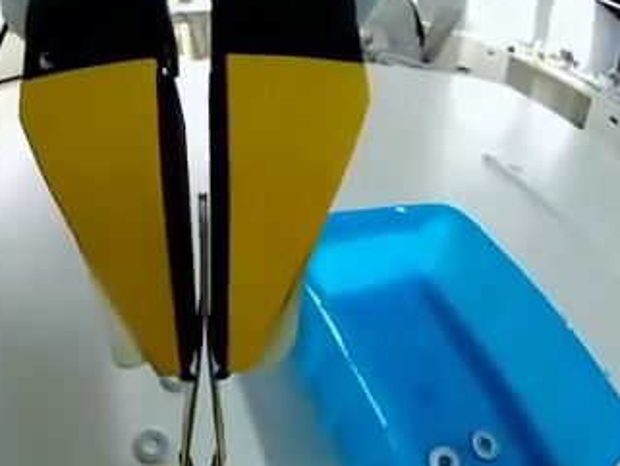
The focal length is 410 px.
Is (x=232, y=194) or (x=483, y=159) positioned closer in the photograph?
(x=232, y=194)

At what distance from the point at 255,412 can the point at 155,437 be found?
0.045m

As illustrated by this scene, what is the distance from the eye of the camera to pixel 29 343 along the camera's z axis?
169 mm

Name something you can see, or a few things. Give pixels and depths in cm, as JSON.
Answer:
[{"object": "container", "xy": [549, 381], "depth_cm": 17.0}]

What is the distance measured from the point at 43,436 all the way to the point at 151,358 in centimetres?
13.4

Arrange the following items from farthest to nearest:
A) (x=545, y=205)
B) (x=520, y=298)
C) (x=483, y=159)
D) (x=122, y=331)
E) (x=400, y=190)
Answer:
(x=483, y=159) > (x=545, y=205) > (x=400, y=190) > (x=520, y=298) > (x=122, y=331)

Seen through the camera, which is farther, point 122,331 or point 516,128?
point 516,128

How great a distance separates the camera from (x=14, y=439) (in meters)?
0.125

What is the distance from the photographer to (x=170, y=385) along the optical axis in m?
0.168

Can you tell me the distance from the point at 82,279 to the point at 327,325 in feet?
0.506

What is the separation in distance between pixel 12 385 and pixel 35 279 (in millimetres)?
80

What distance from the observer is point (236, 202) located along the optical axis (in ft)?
0.181

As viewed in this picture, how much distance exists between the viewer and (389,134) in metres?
0.472

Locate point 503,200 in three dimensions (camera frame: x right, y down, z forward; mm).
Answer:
(198, -38, 383)

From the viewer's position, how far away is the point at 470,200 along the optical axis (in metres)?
0.368

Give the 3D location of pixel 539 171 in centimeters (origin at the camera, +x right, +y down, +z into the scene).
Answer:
(31.3, -9.1, 48.5)

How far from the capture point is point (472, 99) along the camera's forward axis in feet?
2.446

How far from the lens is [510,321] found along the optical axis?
0.645 feet
